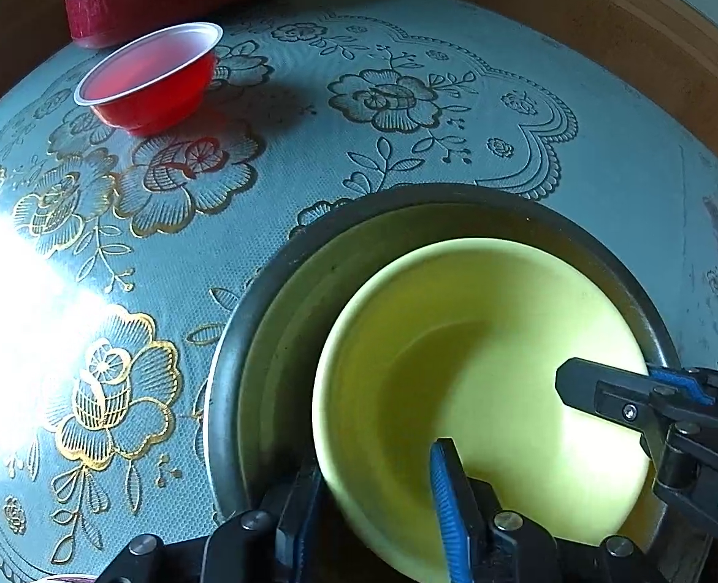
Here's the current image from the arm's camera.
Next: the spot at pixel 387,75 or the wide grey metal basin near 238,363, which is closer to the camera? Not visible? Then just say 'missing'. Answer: The wide grey metal basin near 238,363
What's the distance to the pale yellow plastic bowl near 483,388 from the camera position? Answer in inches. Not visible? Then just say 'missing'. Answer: ~5.5 inches
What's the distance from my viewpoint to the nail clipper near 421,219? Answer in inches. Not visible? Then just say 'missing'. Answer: missing
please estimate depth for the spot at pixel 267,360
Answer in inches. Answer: ~4.4 inches
